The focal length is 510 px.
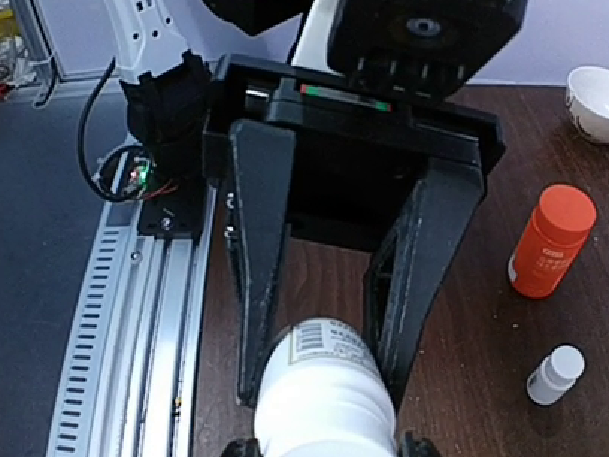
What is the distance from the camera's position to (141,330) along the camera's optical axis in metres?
0.447

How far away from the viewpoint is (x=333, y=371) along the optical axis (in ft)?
0.350

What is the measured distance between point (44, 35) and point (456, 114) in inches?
27.10

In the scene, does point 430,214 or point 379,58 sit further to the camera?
point 430,214

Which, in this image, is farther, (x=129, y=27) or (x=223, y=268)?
(x=223, y=268)

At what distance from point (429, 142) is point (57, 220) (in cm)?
49.5

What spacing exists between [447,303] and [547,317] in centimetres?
9.9

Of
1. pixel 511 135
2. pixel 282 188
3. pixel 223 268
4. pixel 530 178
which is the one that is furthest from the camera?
pixel 511 135

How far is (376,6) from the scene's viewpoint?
0.090 metres

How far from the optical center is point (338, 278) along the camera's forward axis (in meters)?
0.477

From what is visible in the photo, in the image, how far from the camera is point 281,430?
3.53 inches

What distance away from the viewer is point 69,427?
0.387m

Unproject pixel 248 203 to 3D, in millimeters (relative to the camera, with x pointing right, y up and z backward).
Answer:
(-15, 7, -139)

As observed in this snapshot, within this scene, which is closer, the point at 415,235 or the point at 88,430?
the point at 415,235

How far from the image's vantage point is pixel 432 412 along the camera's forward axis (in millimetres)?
392

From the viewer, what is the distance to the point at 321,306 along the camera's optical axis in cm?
46.0

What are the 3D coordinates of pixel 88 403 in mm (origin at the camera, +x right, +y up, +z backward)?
(-189, -156, -401)

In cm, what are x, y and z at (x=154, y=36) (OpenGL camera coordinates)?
(-13.5, 16.9, -41.6)

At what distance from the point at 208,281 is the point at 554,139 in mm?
453

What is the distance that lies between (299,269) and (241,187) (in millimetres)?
350

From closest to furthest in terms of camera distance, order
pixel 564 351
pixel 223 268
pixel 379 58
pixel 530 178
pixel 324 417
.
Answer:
pixel 324 417
pixel 379 58
pixel 564 351
pixel 223 268
pixel 530 178

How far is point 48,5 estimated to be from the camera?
60.4cm

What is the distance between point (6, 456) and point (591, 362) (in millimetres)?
532
